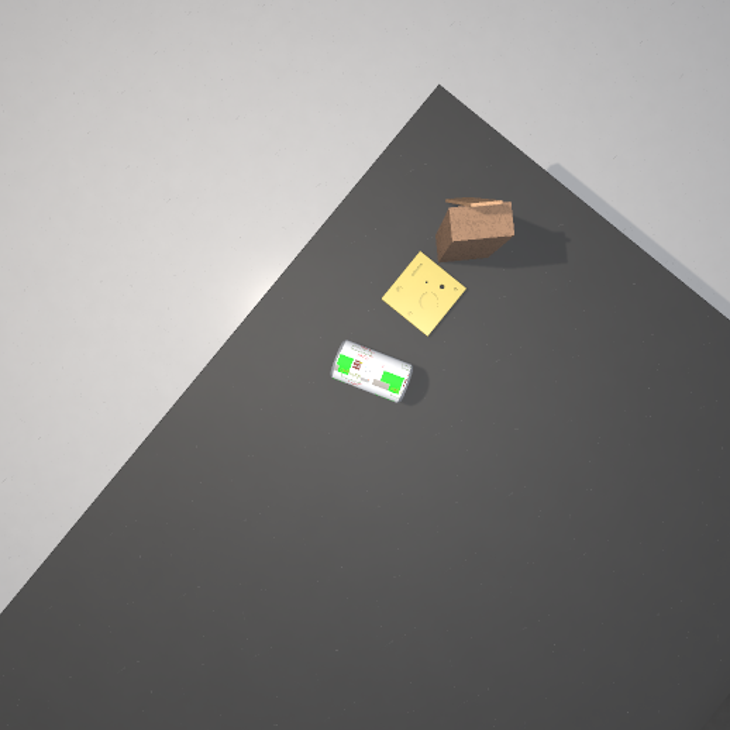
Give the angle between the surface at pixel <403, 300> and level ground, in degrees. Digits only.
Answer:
1
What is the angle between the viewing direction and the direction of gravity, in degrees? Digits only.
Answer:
3
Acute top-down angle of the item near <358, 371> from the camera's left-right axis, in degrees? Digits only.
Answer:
21
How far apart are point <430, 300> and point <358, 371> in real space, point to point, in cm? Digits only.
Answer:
17.6
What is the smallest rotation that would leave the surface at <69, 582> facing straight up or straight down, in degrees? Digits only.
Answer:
0
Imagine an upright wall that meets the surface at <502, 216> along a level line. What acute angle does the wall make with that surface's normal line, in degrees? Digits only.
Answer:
0
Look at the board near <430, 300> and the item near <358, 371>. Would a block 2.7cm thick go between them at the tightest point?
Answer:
Yep
